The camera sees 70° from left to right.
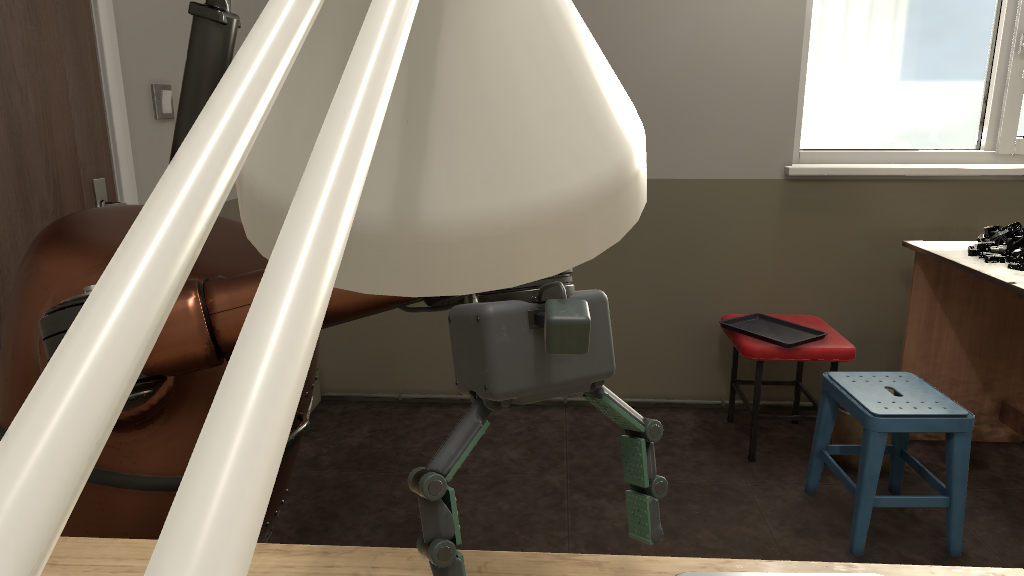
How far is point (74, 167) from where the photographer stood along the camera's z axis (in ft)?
5.013

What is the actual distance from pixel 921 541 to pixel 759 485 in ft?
1.594

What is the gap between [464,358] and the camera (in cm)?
46.3

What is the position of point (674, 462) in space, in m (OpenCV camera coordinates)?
(0.576, 0.618, 2.586)

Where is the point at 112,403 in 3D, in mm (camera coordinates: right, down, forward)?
(-39, 11, 71)

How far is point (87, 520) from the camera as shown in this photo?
2.788ft

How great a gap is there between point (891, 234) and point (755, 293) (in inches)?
21.81

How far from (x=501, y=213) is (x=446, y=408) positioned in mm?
2926

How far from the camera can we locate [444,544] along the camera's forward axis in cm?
43.2

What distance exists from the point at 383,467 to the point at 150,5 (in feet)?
5.218

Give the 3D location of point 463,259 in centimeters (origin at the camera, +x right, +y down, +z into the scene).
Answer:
(-1.3, -0.7, 19.0)

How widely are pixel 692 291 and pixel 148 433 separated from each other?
2394 mm

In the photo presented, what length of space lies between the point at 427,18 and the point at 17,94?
151.6cm

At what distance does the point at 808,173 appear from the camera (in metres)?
2.731

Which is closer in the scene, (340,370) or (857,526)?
(857,526)

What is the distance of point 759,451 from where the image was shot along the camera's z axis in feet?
8.744

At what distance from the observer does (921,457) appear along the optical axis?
2.615 m

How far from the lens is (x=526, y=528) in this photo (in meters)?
2.189

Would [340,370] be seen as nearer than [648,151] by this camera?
No

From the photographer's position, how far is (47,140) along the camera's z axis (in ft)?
4.745

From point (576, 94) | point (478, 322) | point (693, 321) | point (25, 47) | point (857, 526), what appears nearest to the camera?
point (576, 94)

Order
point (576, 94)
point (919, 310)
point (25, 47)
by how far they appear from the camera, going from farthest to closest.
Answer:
point (919, 310) → point (25, 47) → point (576, 94)

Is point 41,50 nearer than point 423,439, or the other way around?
point 41,50
